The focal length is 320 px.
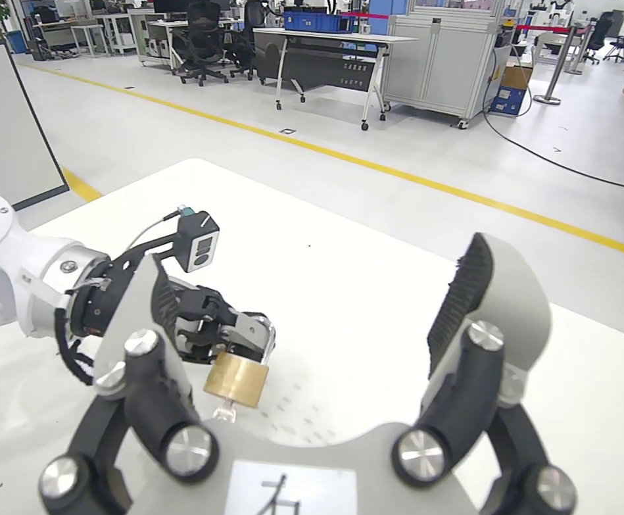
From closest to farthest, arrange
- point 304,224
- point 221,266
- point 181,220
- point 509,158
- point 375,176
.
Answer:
point 181,220 → point 221,266 → point 304,224 → point 375,176 → point 509,158

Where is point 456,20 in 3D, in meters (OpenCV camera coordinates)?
(1.264, -2.044, 2.573)

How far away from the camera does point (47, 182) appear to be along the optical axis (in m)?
1.935

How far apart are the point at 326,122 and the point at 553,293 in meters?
2.439

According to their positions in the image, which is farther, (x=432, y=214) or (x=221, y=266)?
(x=432, y=214)

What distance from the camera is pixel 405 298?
416 millimetres

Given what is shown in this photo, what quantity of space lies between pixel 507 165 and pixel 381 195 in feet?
3.644

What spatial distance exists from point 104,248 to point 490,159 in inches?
108.27

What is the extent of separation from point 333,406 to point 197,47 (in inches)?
211.80

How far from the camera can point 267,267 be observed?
456 mm

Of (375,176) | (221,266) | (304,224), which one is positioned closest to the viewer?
(221,266)

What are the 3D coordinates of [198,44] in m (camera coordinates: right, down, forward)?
(-1.622, -3.130, 4.283)

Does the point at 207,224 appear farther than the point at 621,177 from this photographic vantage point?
No

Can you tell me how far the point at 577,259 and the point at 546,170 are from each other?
3.491ft

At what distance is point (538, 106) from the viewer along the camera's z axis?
351.9 cm

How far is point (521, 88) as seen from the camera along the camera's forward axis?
10.464ft

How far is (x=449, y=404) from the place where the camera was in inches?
2.79

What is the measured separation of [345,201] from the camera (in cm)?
202.3

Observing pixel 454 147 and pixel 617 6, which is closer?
pixel 454 147

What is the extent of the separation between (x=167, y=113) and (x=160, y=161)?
1.269 metres

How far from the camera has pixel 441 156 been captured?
2.505 metres

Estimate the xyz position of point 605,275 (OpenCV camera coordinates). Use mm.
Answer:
(1416, 89, 1503)

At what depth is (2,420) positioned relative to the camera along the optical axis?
29.3 cm
